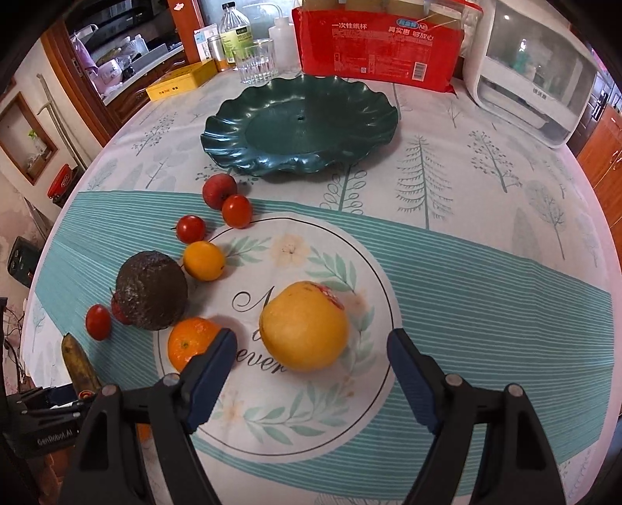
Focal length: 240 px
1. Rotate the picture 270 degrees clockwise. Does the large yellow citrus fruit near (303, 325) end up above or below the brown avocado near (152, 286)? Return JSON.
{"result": "above"}
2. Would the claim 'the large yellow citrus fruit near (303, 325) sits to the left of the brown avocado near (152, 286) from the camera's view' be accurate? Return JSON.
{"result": "no"}
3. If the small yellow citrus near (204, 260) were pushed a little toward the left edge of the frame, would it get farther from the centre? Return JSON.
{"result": "yes"}
